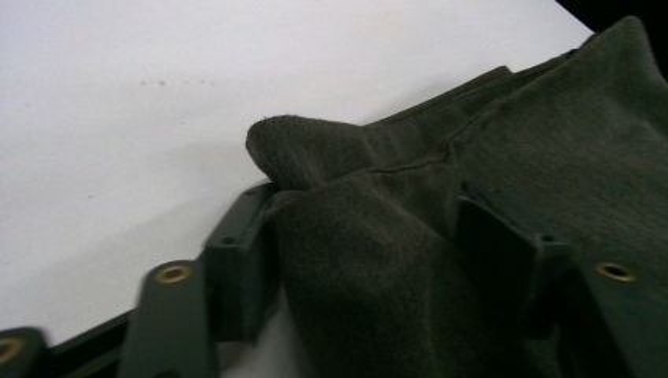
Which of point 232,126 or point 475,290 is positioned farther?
point 232,126

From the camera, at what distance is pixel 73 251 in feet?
0.291

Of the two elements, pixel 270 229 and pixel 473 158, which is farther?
pixel 473 158

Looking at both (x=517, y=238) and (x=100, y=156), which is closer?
(x=517, y=238)

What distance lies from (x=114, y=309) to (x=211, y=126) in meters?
0.068

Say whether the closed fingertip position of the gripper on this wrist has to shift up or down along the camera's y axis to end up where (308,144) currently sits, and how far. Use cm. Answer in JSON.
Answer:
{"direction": "up", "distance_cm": 2.0}

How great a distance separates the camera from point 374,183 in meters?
0.099

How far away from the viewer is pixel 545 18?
0.326 meters

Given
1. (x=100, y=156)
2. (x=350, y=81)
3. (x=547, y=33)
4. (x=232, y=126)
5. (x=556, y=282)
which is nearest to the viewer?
(x=556, y=282)

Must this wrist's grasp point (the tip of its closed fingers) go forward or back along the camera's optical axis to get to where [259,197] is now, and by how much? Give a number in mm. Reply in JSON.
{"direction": "back", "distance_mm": 23}

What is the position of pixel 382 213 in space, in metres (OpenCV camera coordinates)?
(0.013, 0.007, 0.092)

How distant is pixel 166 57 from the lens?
0.137 metres

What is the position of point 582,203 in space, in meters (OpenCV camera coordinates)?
(0.087, 0.005, 0.118)

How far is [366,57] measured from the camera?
185 millimetres

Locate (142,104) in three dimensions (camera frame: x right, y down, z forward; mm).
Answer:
(-68, -30, 121)

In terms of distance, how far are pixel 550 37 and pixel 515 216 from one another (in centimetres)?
30.7

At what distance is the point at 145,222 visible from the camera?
0.099 m

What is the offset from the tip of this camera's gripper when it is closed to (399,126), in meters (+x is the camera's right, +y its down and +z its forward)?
(0.017, -0.032, 0.028)

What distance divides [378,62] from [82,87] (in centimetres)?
13.6

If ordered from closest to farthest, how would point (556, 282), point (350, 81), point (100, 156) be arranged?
1. point (556, 282)
2. point (100, 156)
3. point (350, 81)

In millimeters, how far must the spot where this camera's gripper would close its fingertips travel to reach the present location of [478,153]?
50

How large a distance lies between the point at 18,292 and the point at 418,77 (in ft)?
0.613

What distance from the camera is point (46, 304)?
8.1 centimetres

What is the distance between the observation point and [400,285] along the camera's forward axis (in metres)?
0.081

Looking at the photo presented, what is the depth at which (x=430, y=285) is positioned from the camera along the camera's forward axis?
86 millimetres

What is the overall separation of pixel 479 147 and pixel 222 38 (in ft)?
0.397

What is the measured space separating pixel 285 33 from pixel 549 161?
133mm
